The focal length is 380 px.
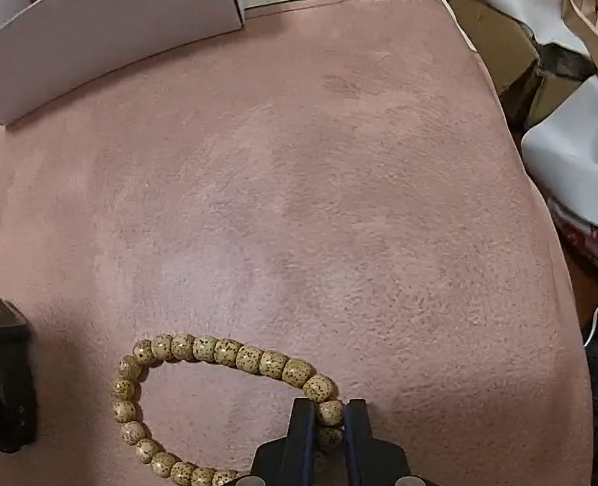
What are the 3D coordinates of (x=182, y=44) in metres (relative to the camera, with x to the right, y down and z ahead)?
(-0.068, -0.117, 0.195)

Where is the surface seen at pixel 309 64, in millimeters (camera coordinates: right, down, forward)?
(4, -89, 176)

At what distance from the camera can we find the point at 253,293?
0.463ft

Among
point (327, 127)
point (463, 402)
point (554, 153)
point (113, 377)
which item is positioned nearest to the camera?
point (463, 402)

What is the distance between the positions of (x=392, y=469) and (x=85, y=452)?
13.2 cm

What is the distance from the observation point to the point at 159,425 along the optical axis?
129 mm

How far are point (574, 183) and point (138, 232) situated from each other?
57.0 cm

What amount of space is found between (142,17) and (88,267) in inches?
5.24

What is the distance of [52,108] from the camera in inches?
7.90

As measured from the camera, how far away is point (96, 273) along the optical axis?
15.5 centimetres

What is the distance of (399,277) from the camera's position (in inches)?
5.35

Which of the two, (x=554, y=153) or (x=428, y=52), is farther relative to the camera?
(x=554, y=153)

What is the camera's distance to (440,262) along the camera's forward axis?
0.136 meters

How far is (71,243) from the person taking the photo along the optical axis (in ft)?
0.533

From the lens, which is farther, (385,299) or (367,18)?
(367,18)

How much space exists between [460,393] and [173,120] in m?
0.173

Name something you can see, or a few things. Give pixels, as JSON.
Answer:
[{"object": "bead bracelet", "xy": [213, 407]}]

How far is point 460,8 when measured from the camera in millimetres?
619
